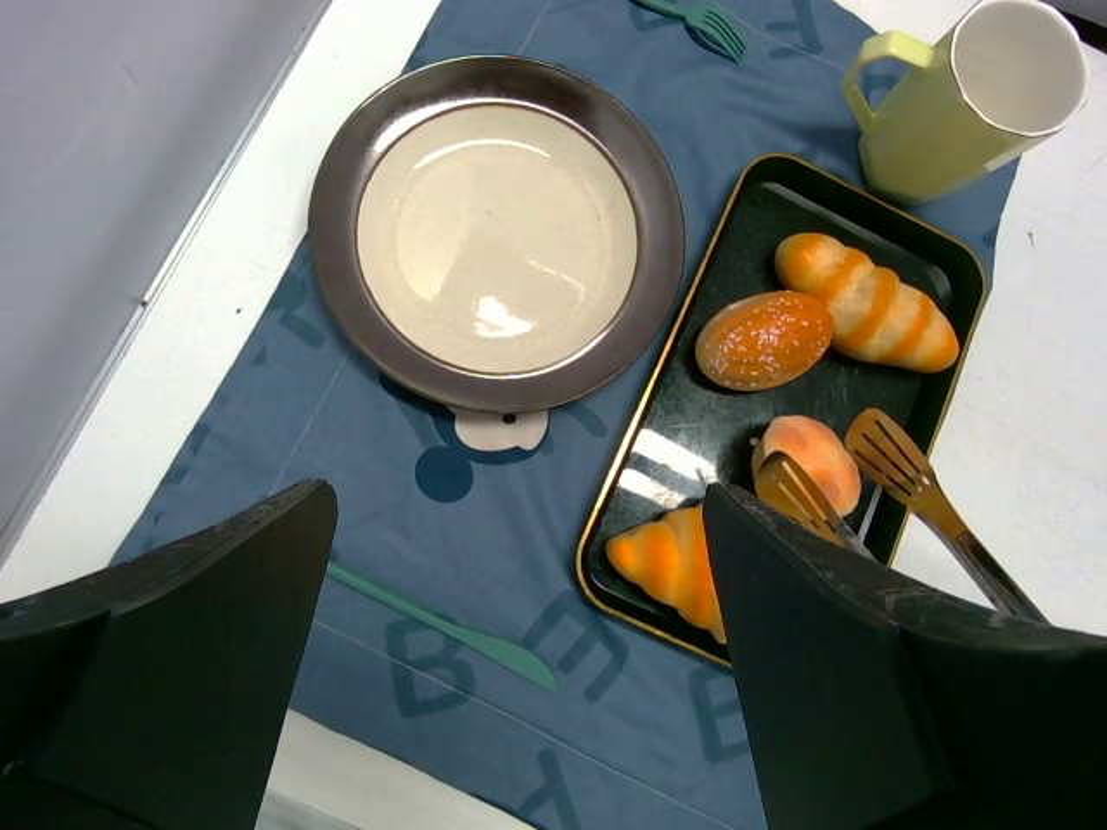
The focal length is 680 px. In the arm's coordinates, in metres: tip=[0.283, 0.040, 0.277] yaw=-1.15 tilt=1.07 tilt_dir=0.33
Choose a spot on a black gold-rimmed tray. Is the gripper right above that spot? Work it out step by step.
Black gold-rimmed tray: at (689, 431)
Where the gripper would land: (464, 527)
Error right in the picture ≈ 0.139 m
Error up in the picture ≈ 0.061 m
Picture right, in the arm's axes = (cos(yaw), sin(yaw)) = (cos(-1.15), sin(-1.15)) = (0.408, -0.913)
Picture up, in the arm's axes = (-sin(yaw), cos(yaw)) = (0.913, 0.408)
Move = error right · picture right + error up · picture up = 0.139 · (0.408, -0.913) + 0.061 · (0.913, 0.408) = (0.112, -0.102) m
Goal = tip + move = (0.283, 0.040) + (0.112, -0.102) = (0.395, -0.062) m
Distance to move = √(0.112² + (-0.102)²) = 0.151 m
Lined up (within 0.02 m)? 0.151 ≥ 0.02, so no
